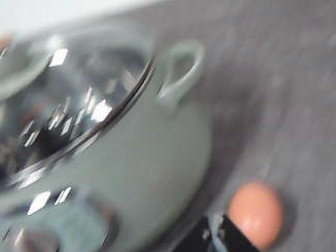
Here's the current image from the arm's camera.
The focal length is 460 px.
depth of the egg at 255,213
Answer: roughly 35.2 cm
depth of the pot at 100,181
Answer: roughly 35.0 cm
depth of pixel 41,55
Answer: roughly 41.1 cm
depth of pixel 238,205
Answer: roughly 36.4 cm
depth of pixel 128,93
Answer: roughly 35.5 cm
